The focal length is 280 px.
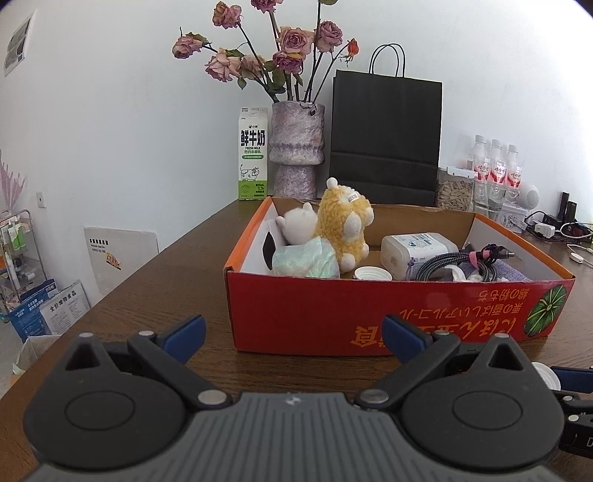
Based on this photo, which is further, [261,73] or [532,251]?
[261,73]

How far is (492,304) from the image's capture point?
173mm

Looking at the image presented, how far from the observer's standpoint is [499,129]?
1.906 feet

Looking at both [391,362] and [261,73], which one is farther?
[261,73]

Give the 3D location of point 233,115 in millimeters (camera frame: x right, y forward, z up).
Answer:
(-172, 705, 373)

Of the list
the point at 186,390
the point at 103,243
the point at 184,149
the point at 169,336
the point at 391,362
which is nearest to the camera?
the point at 186,390

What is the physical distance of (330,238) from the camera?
299 millimetres

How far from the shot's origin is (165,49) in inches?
25.32

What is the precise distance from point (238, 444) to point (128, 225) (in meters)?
1.055

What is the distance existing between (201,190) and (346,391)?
760mm

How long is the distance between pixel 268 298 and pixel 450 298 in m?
0.127

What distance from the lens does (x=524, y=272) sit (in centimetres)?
25.1

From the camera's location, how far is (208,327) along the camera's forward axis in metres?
0.232

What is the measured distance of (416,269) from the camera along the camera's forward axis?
0.292 meters

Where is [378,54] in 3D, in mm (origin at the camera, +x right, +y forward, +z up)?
(219, 567, 503)

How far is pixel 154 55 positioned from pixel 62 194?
750 millimetres

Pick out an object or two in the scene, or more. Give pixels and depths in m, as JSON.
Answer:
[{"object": "box", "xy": [333, 315], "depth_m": 0.180}, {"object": "black paper bag", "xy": [385, 137], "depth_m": 0.567}, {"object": "milk carton", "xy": [253, 155], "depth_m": 0.644}]

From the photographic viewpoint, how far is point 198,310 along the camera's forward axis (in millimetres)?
255
